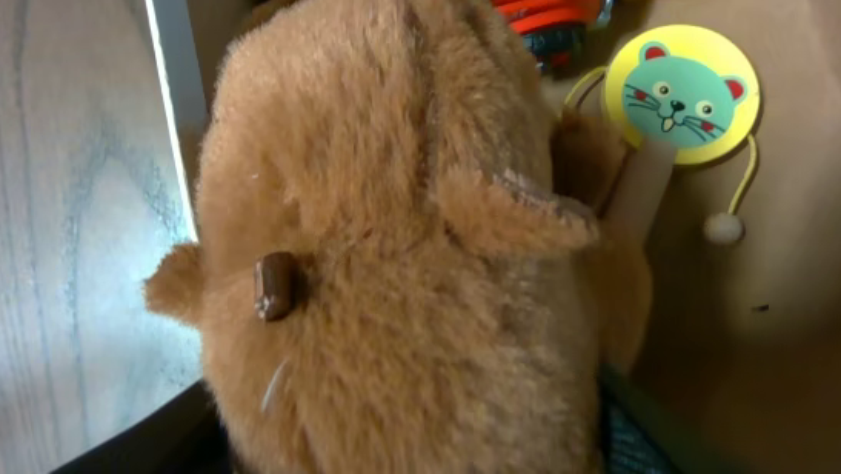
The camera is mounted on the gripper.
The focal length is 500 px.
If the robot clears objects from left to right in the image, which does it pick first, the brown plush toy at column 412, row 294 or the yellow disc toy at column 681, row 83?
the brown plush toy

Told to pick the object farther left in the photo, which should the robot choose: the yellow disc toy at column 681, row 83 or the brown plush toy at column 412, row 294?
the brown plush toy

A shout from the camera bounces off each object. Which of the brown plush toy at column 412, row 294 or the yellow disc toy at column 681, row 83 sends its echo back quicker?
the brown plush toy

